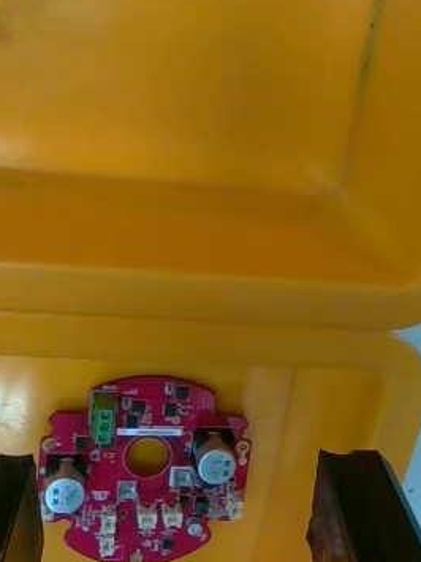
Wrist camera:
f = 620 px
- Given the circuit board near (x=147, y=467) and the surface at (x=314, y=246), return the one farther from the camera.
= circuit board near (x=147, y=467)
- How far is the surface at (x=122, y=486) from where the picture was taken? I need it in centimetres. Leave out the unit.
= 28.5
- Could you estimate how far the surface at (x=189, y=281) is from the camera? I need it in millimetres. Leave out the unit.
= 180
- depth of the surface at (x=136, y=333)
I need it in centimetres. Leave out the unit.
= 18.7
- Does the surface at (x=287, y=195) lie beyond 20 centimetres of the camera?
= yes
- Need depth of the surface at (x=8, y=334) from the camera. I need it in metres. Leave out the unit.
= 0.180
